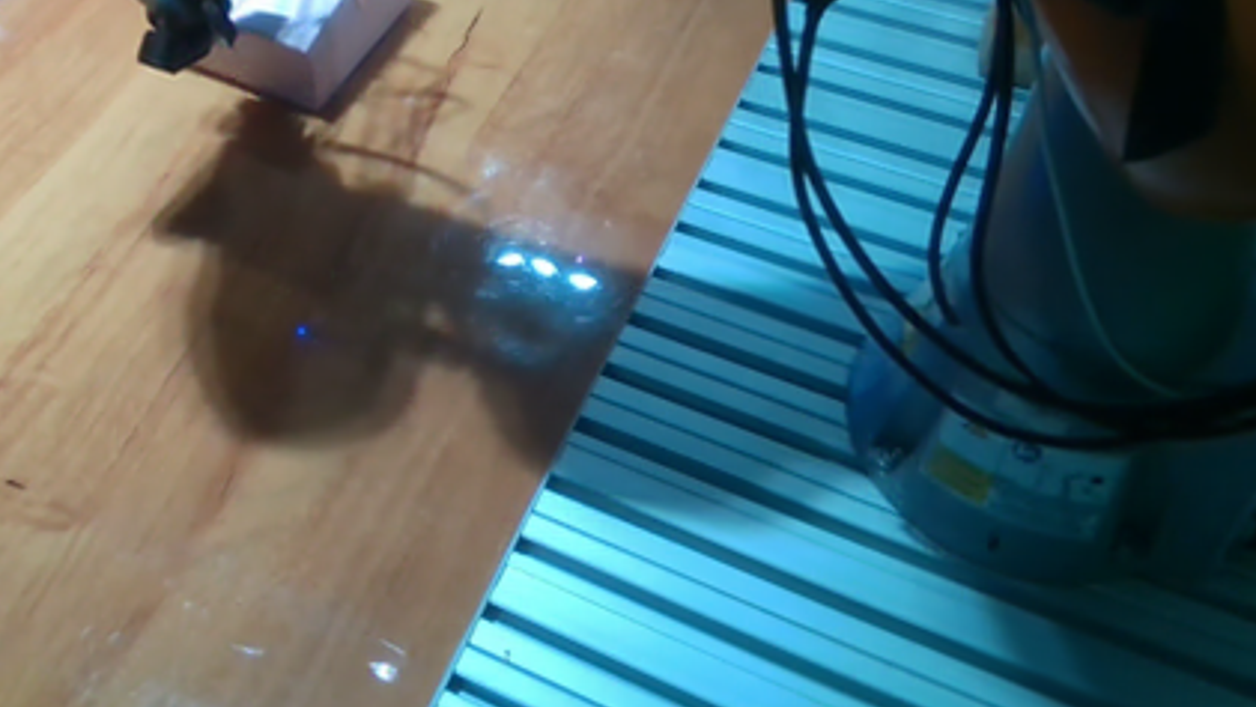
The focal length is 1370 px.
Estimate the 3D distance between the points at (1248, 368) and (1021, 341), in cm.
10.7
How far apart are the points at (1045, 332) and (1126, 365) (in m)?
0.038
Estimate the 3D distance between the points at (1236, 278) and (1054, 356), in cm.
8.9
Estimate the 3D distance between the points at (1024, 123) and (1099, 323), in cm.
10.5
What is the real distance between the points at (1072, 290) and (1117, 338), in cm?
2.9
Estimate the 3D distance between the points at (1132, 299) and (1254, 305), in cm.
5.9
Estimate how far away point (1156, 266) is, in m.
0.652
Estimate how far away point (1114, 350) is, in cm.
65.4
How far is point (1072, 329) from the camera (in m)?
0.660
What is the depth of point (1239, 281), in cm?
65.0
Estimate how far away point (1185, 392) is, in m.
0.662
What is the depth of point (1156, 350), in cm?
65.0
